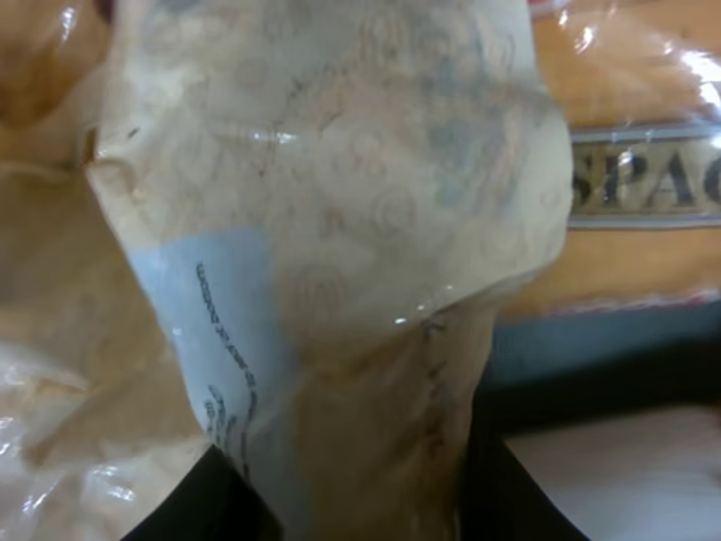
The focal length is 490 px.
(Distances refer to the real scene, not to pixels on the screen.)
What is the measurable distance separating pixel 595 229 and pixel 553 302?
0.83 inches

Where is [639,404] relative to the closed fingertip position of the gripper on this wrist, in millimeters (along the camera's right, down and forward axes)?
(77, 2, 35)

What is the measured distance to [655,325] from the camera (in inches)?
5.01

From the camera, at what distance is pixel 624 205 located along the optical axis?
11.8 centimetres

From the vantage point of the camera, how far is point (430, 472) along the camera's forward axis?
72 millimetres

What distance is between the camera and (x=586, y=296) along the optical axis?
0.413ft

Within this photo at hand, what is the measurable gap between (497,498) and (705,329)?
9.7 cm

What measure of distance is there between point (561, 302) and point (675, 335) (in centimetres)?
3.1

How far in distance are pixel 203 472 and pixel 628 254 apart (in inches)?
4.24

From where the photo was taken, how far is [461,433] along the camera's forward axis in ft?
0.244

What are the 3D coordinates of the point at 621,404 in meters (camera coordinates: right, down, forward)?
(0.069, 0.036, 0.130)

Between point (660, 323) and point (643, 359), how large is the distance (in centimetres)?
1.0

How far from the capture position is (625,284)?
0.124m

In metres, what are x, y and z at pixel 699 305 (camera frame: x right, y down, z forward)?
(0.087, 0.009, 0.126)

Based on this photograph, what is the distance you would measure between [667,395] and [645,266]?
36 millimetres

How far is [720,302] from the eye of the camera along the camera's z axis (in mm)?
125

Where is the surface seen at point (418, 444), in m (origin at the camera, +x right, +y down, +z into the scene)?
(0.008, 0.025, 0.071)

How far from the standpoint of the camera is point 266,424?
0.222 feet

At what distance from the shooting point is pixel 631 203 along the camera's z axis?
0.118m
